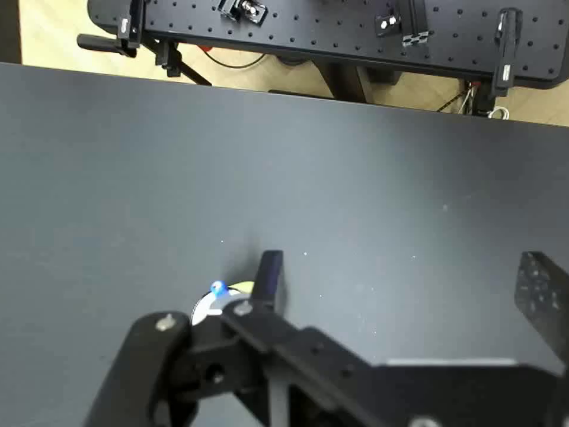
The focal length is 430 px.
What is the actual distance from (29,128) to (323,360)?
75.2 centimetres

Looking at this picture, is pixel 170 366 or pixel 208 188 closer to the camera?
pixel 170 366

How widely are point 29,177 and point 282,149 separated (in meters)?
0.402

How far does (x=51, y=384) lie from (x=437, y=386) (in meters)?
0.754

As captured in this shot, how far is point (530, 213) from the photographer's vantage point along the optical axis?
1.699 ft

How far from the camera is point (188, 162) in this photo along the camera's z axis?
2.098 feet

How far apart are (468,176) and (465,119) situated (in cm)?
7.3

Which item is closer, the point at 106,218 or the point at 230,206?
the point at 230,206

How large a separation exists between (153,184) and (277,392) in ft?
1.946

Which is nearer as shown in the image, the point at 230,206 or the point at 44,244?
the point at 230,206

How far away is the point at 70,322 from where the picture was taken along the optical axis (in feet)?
2.253

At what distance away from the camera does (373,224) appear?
571mm

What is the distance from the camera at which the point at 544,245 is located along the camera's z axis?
51.3 centimetres

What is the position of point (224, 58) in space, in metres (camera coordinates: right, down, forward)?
(-0.180, -0.472, 1.348)

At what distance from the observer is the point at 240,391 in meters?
0.117

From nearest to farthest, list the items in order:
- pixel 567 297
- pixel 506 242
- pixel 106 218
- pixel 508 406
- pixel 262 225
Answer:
pixel 508 406
pixel 567 297
pixel 506 242
pixel 262 225
pixel 106 218

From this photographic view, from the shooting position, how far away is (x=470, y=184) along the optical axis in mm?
537

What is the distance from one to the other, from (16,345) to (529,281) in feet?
2.540

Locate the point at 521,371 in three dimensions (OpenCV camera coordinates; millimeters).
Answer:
(52, 34, 91)

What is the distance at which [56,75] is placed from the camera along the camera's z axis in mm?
693

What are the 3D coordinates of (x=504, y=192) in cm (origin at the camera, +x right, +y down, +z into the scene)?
(27.6, -2.7, 52.6)

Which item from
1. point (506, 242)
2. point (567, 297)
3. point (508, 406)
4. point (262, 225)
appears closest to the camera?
point (508, 406)

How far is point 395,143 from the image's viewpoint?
0.562 metres
